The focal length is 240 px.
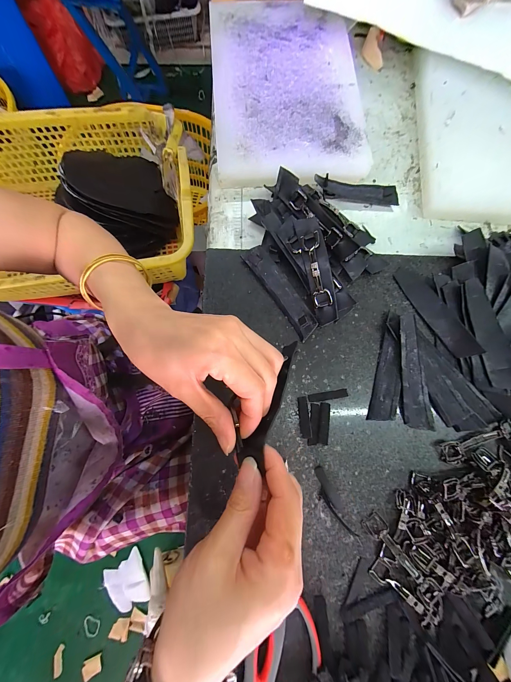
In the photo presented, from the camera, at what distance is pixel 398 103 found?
1.244 feet

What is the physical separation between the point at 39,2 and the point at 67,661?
2722mm

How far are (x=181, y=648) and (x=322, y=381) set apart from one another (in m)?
0.21

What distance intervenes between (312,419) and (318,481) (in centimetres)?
5.9

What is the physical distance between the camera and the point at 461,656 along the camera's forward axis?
199mm

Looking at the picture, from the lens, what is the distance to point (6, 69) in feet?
3.53

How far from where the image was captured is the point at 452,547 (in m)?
0.21

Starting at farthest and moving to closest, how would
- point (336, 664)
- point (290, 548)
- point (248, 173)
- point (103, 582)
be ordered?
point (103, 582)
point (248, 173)
point (336, 664)
point (290, 548)

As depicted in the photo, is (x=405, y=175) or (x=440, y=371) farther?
(x=405, y=175)

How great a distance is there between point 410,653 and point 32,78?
202.8 centimetres

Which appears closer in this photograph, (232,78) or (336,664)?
(336,664)

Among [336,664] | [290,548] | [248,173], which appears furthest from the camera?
[248,173]

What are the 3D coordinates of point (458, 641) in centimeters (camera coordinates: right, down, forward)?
(17.4, 26.0, 20.5)

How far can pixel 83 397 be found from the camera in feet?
0.75

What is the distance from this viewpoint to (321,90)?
34.4cm

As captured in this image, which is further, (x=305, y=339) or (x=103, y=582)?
(x=103, y=582)

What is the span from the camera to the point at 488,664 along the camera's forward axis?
19.8 cm

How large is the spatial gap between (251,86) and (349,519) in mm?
532

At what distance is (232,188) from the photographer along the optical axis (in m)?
0.33

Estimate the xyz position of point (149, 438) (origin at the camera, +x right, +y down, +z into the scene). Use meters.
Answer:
(-0.155, 0.144, 0.347)

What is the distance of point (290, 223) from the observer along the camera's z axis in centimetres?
27.4

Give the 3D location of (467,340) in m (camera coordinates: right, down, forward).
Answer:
(0.217, 0.001, 0.254)

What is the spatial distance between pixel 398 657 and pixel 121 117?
0.86 metres
